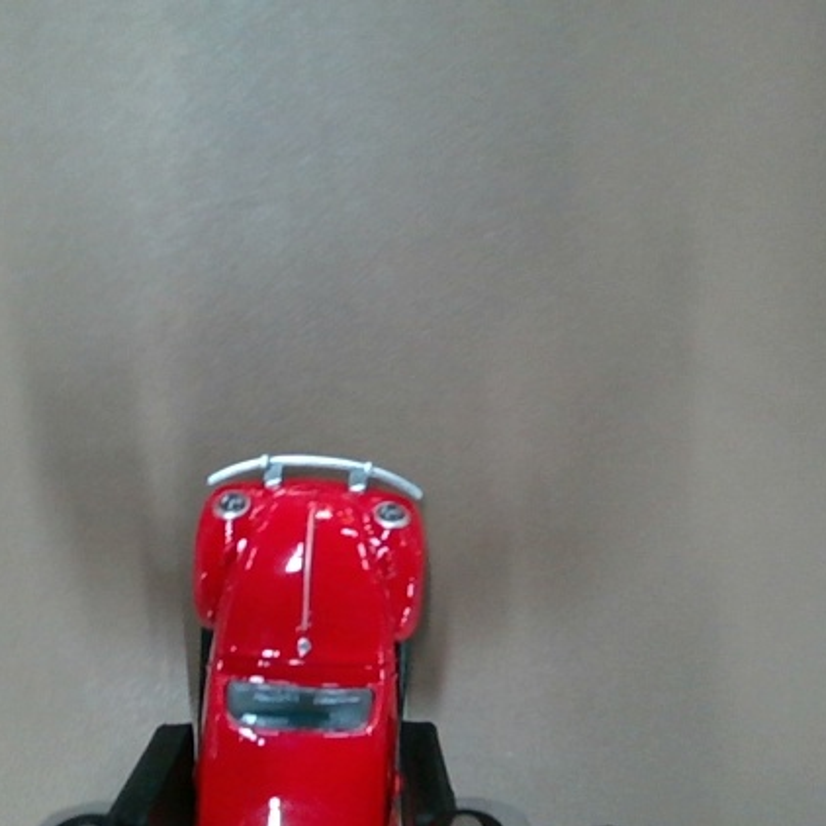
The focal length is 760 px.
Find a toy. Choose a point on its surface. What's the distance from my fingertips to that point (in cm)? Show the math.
Where the fingertips would meet: pixel (295, 765), depth ≈ 16.4 cm
Toy: pixel (298, 725), depth ≈ 13.6 cm
Forward = object depth - fingertip depth = 13.6 - 16.4 = -2.8 cm
Right of the fingertips ≈ 0.2 cm
Down from the fingertips ≈ -1.8 cm
Distance = √(forward² + right² + down²) = √((-2.8)² + 0.2² + (-1.8)²) = 3.3 cm
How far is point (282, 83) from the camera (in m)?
0.152
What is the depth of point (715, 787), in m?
0.172
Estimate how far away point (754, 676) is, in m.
0.169
